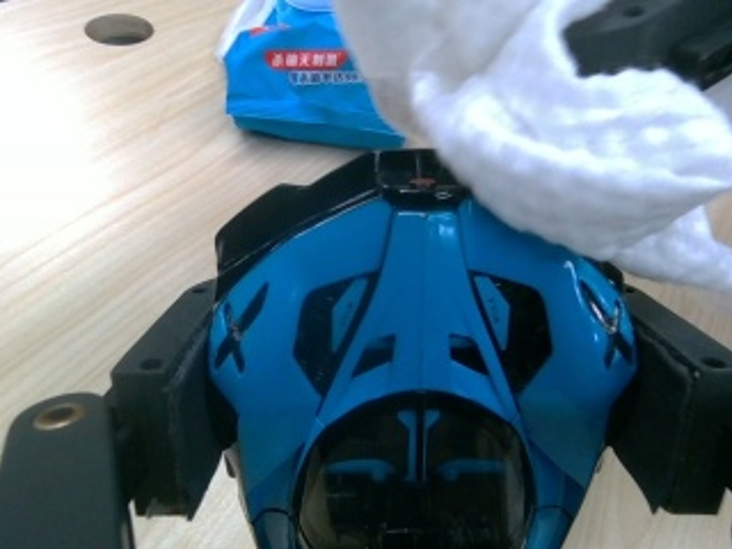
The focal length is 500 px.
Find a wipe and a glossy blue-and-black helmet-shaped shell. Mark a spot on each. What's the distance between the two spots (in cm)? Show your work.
Wipe: at (595, 156), depth ≈ 7.4 cm
Glossy blue-and-black helmet-shaped shell: at (422, 344), depth ≈ 6.8 cm
Offset in the image plane ≈ 3.8 cm
Depth offset = 7.4 - 6.8 = 0.6 cm
Total distance = sqrt(offset in the image plane^2 + depth offset^2) = sqrt(3.8^2 + 0.6^2) = 3.8 cm
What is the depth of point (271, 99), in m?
0.30
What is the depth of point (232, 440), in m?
0.08
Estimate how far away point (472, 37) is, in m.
0.08
